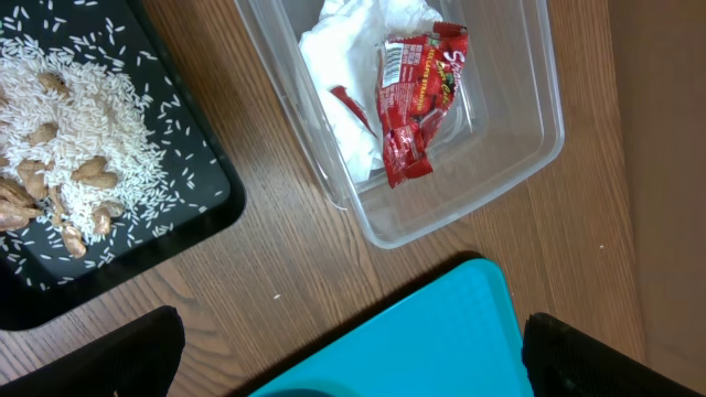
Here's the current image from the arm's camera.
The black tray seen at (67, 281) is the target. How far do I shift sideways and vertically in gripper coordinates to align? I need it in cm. In gripper coordinates, pointing the fingers straight at the black tray seen at (67, 281) calls for a shift of 22.2 cm to the left and 10.5 cm down.
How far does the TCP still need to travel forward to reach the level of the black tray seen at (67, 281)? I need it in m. 0.147 m or so.
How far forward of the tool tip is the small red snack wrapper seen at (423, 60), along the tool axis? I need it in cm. 21.6 cm forward.
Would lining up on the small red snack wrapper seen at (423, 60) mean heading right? yes
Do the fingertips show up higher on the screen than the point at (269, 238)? No.
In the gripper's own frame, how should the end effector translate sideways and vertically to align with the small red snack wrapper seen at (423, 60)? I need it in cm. Go 5.1 cm to the right and 4.9 cm up.
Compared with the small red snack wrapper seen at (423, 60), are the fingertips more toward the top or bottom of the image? The fingertips are closer to the bottom edge than the small red snack wrapper seen at (423, 60).
